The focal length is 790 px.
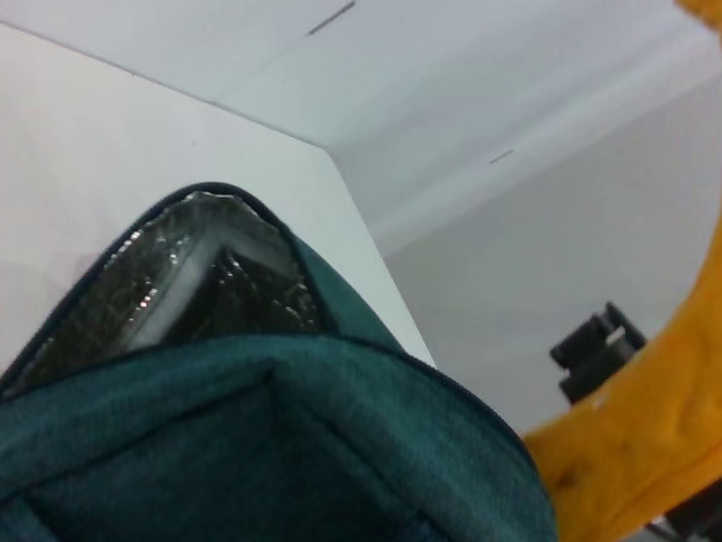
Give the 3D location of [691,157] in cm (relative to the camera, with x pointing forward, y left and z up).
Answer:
(152.5, -61.4, 21.2)

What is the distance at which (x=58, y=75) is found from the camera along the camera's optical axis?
1.576 feet

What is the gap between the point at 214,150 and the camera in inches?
24.81

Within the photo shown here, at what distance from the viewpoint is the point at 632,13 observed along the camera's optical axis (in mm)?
918

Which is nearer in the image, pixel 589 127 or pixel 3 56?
pixel 3 56

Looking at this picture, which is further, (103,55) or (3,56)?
(103,55)

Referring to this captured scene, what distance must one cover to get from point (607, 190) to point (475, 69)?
2.598 ft

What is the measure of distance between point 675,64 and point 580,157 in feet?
1.102

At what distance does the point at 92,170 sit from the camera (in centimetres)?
46.6

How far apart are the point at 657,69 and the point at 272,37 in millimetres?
817

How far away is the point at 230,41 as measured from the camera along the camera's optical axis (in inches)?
22.60

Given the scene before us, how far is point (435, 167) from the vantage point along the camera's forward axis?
3.831 feet

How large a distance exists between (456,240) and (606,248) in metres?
0.286

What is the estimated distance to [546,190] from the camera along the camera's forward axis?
1.582m

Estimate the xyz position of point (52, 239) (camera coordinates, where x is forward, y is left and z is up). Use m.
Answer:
(0.407, 0.159, 0.016)

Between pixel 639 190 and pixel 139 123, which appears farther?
pixel 639 190

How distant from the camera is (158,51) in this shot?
0.549 meters

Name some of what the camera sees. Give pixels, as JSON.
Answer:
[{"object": "banana", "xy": [691, 370]}, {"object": "bag", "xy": [246, 474]}]
